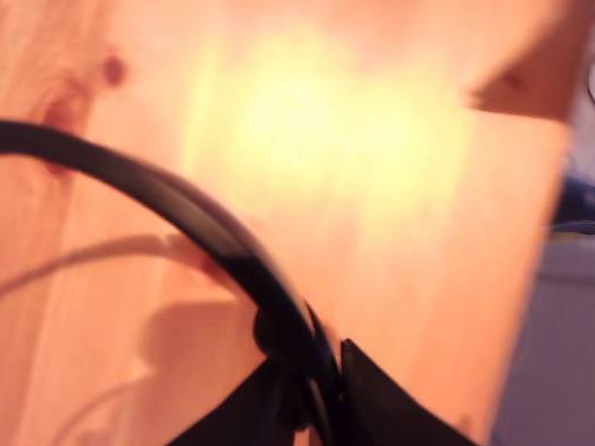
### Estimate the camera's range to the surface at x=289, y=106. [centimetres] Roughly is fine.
25 centimetres

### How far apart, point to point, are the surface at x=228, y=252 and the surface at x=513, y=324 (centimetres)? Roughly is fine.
20 centimetres

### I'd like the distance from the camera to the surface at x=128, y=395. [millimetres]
249 millimetres

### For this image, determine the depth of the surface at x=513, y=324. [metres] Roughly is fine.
0.25 metres

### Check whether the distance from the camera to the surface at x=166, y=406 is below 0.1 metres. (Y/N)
N

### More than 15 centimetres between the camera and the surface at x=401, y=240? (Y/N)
Y

